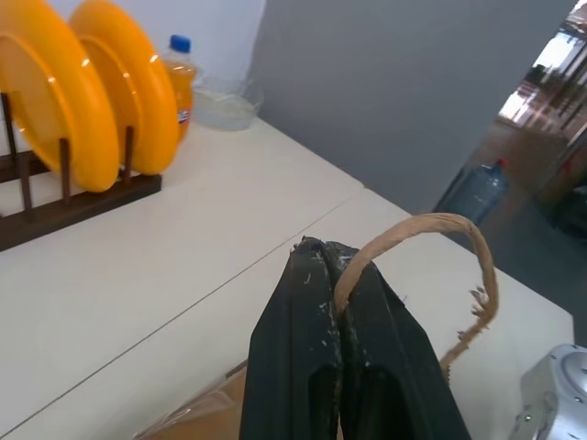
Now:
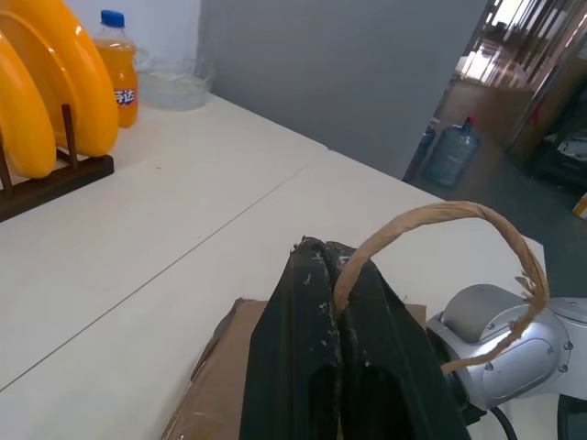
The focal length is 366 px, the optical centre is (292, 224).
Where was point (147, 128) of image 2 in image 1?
[194, 147]
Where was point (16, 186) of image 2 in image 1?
[73, 197]
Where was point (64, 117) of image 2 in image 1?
[127, 138]
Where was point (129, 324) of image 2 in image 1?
[167, 349]
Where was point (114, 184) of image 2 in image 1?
[161, 202]
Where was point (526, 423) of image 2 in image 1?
out of view
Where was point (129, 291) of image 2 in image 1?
[169, 316]
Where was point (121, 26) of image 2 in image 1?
[187, 51]
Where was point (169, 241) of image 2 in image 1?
[208, 267]
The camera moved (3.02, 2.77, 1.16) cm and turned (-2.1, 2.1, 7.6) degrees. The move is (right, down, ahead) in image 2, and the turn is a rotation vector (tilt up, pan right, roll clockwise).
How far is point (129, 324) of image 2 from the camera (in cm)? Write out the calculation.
Match in image 1: (167, 349)
Lens distortion: small
With the camera's turn undone = (167, 349) rotated by (2.1, -2.1, -7.6) degrees = (170, 352)
Disparity in x = 170 - 129 = 41 px
Pixels from centre = 170 - 292 = -122 px
Depth = (focal length × move right - pixels from centre × move ahead) / disparity = (366 × 3.02 - (-122) × 1.16) / 41 = (1105.32 - (-141.52)) / 41 = 1246.84 / 41 = 30.4 cm
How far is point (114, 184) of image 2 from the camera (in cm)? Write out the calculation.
Match in image 1: (161, 202)
Lens distortion: small
With the camera's turn undone = (161, 202) rotated by (2.1, -2.1, -7.6) degrees = (143, 207)
Disparity in x = 143 - 114 = 29 px
Pixels from centre = 143 - 292 = -149 px
Depth = (focal length × move right - pixels from centre × move ahead) / disparity = (366 × 3.02 - (-149) × 1.16) / 29 = (1105.32 - (-172.84)) / 29 = 1278.16 / 29 = 44.1 cm
